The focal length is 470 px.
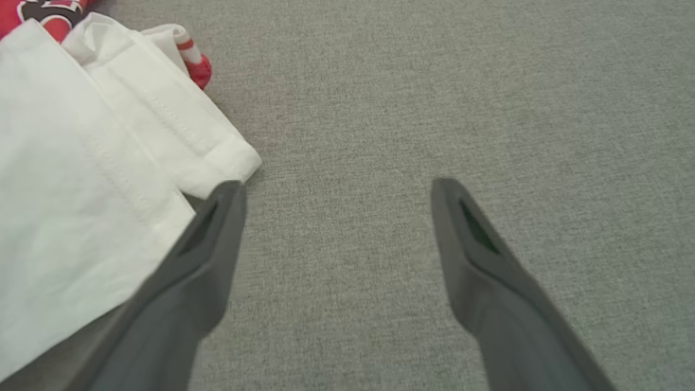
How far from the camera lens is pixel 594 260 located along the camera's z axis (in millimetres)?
202

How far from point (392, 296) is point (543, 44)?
17.6 cm

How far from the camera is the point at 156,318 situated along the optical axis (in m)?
0.07

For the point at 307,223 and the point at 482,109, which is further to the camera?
the point at 482,109

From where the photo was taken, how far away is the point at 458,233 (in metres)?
0.09

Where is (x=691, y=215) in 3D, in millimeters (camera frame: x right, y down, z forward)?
(152, 9, 213)

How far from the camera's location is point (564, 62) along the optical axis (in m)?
0.26

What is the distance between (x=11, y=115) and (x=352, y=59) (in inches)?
6.63

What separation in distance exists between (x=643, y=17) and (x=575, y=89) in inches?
3.53

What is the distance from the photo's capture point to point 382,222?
0.684 feet

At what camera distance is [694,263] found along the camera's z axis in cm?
20.3

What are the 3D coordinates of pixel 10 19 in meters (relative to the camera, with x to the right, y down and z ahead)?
(-0.169, -0.088, 0.215)

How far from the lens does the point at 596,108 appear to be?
9.56 inches

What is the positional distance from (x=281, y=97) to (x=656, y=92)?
0.20 meters

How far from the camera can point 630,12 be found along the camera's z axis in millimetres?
290

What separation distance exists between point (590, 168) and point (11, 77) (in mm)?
261

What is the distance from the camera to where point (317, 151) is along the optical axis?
0.743 ft

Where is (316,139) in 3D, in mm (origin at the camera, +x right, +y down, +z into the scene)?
(-15, -28, 229)

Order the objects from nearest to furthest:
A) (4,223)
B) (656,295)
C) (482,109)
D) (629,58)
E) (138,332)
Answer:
(138,332)
(4,223)
(656,295)
(482,109)
(629,58)

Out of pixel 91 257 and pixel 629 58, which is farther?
pixel 629 58

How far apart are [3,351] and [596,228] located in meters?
0.23

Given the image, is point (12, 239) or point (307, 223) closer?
point (12, 239)

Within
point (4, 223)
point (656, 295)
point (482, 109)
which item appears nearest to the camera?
point (4, 223)
